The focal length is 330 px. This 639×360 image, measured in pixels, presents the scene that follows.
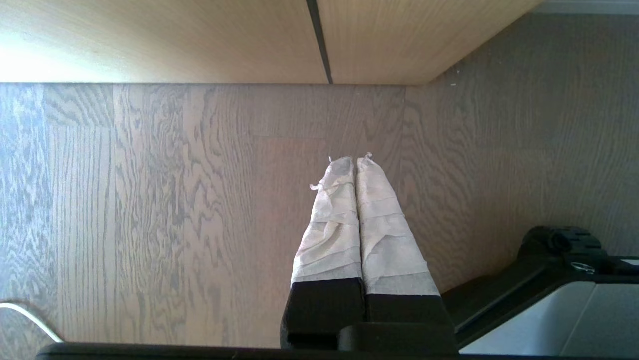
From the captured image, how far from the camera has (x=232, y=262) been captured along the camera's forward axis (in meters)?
0.609

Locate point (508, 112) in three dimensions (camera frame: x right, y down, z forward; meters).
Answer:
(0.321, -0.123, 0.543)

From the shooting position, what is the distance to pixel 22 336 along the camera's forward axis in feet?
2.156

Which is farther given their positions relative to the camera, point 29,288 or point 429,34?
point 29,288

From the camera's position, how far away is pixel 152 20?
27.3 centimetres

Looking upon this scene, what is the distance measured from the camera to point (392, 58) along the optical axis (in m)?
0.373

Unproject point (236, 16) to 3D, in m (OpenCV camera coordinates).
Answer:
(-0.067, -0.137, 0.260)

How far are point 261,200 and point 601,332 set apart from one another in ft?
1.631

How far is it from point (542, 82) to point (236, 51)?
49.8 centimetres

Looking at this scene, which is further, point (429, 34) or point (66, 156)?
point (66, 156)

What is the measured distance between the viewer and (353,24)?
0.272 metres

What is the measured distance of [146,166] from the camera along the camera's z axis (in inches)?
23.51

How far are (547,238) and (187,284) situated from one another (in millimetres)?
621

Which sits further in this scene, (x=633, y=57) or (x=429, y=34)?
(x=633, y=57)

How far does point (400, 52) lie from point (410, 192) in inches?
11.22

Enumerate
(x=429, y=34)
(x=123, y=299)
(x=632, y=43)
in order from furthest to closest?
(x=123, y=299), (x=632, y=43), (x=429, y=34)

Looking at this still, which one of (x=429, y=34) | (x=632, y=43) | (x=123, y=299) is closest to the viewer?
(x=429, y=34)

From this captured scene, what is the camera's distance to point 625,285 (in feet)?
1.161

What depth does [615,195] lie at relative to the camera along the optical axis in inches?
21.50

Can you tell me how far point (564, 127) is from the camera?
21.21 inches

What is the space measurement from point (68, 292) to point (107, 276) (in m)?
0.093

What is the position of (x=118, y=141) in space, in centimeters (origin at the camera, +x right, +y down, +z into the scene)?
(-37.4, -8.1, 59.5)

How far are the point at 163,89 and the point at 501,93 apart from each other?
0.588 metres
